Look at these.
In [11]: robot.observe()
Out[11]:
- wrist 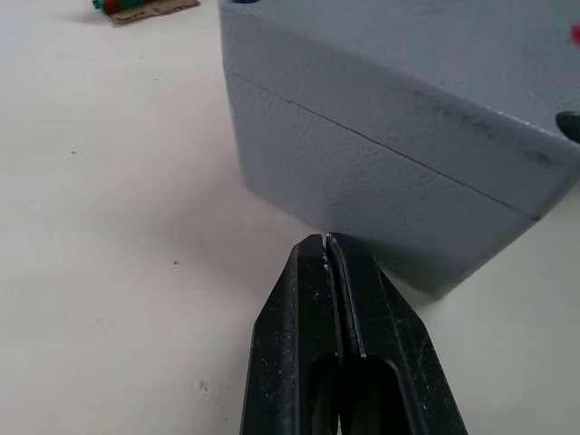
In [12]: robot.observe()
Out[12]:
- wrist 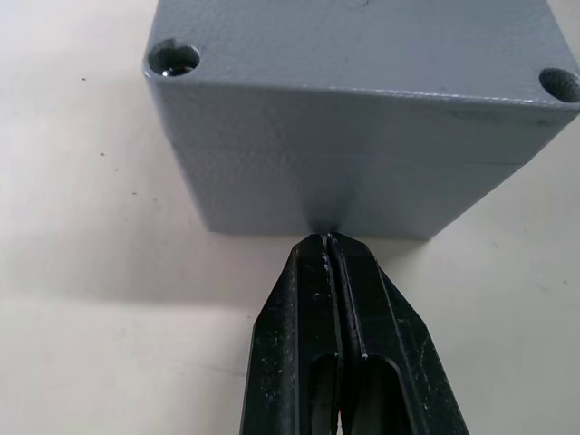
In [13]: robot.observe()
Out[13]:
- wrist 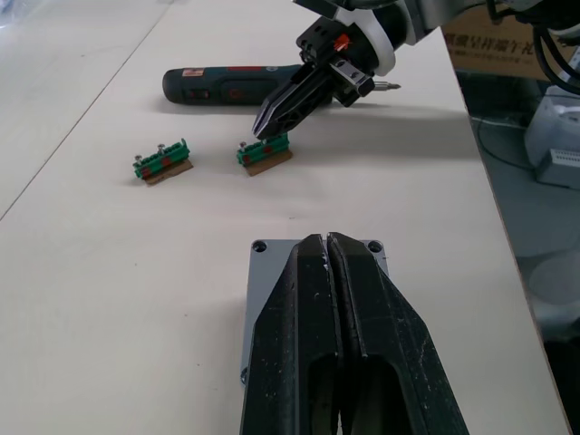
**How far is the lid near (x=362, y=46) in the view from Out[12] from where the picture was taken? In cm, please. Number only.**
5.8

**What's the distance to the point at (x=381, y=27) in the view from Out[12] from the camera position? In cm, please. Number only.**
6.1

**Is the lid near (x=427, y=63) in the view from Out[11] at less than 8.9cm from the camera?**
yes

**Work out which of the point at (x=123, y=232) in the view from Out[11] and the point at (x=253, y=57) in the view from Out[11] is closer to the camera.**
point at (x=253, y=57) in the view from Out[11]

